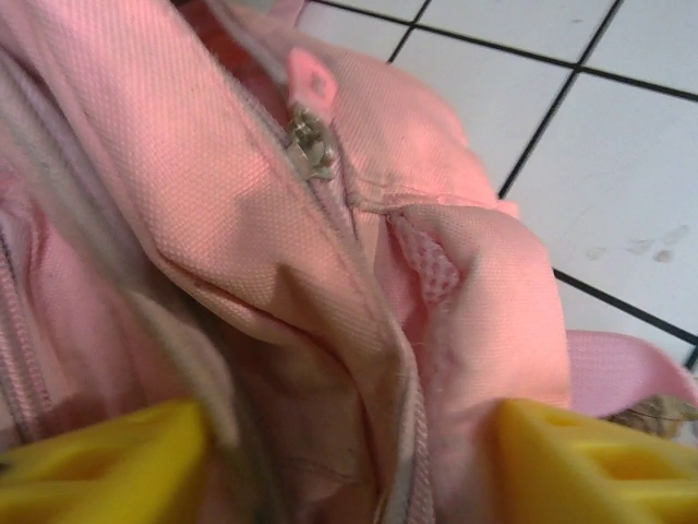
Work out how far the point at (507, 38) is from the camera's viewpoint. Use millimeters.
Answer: 234 millimeters.
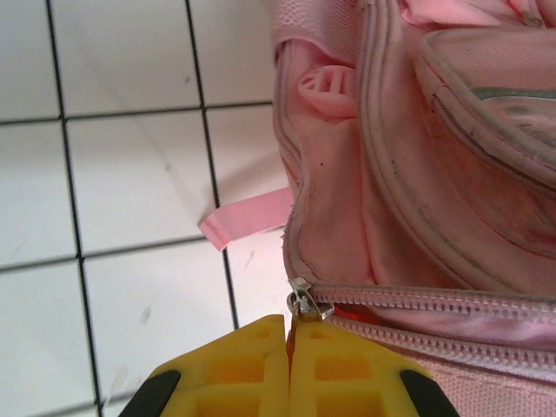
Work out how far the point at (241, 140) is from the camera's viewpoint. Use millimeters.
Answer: 270 millimeters.
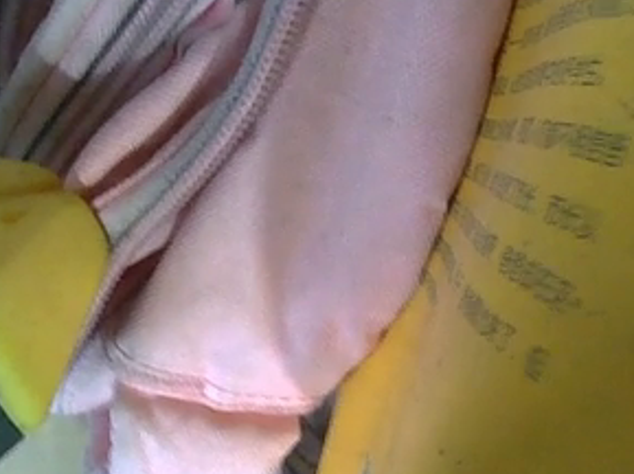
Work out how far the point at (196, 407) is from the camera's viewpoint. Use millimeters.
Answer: 175 millimeters.
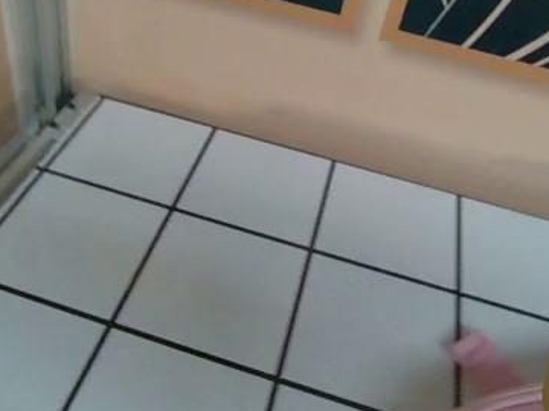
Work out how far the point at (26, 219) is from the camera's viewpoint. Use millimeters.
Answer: 390 millimeters.
